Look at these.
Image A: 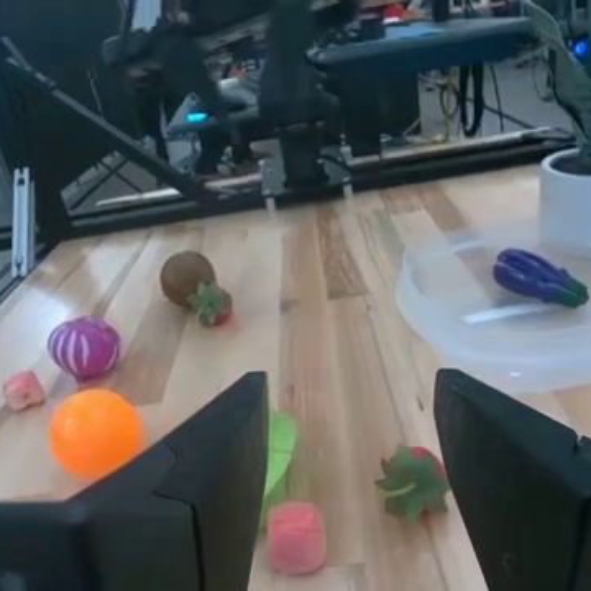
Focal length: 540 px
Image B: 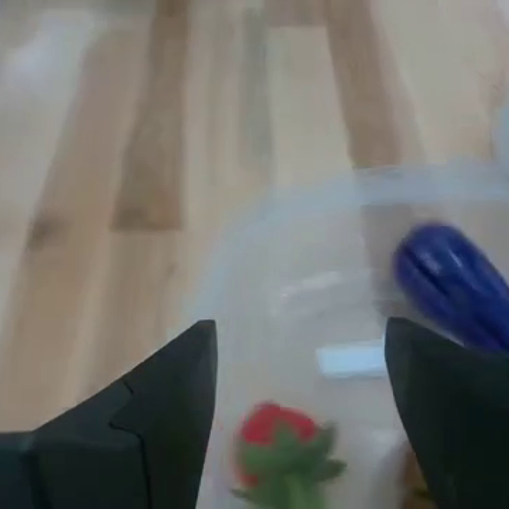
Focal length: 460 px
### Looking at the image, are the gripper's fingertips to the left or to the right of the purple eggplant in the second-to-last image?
left

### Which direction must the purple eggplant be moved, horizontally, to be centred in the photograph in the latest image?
left

